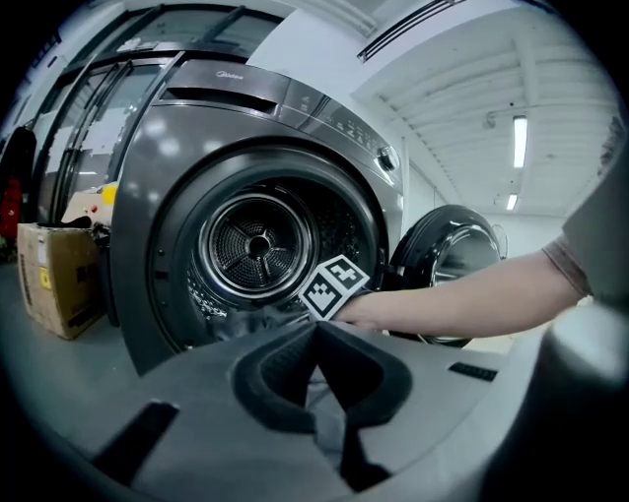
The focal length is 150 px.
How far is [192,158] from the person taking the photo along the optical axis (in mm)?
136

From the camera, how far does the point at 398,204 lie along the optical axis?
14.42 inches

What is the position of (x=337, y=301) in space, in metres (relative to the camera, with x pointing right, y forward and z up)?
(0.032, 0.198, -0.070)

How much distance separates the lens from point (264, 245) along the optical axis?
66.7cm

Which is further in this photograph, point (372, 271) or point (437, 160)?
point (437, 160)

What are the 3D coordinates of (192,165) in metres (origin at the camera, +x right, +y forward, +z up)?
(-0.151, 0.139, 0.106)

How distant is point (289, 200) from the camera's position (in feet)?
2.228

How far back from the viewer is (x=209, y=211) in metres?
0.170

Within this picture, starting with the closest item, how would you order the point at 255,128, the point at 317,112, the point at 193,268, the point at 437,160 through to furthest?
the point at 255,128 < the point at 317,112 < the point at 193,268 < the point at 437,160

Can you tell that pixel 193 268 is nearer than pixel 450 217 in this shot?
No

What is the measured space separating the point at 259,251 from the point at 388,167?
0.593 m

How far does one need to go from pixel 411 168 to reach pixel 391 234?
2.738m

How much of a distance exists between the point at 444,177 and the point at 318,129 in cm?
417.6

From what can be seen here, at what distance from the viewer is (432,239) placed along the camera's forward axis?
30.3cm

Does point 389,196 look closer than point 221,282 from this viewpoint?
Yes

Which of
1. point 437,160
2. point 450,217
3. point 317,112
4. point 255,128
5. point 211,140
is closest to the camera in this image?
point 211,140

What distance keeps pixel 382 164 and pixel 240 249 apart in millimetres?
615

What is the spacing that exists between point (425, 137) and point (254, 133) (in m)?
3.106

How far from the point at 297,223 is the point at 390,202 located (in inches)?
18.85

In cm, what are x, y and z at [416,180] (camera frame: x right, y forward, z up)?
(186.0, 224.3, 128.5)

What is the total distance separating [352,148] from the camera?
249 mm

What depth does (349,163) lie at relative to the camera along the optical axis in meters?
0.251

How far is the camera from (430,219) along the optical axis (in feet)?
1.017
